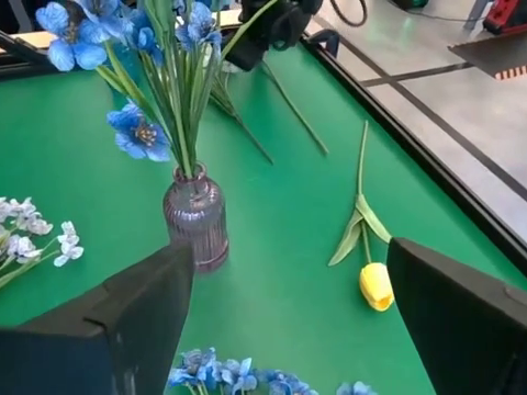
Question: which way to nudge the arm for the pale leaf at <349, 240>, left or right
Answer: Right.

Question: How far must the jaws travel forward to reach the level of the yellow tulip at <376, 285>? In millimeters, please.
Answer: Approx. 209 mm.

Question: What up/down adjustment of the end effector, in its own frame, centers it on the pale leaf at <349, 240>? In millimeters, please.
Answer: Down 144 mm.

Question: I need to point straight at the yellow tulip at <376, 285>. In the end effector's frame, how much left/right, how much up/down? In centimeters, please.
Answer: Right 10.8 cm / down 15.6 cm.

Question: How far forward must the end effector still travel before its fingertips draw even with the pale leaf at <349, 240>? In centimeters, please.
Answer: Approx. 28.3 cm.

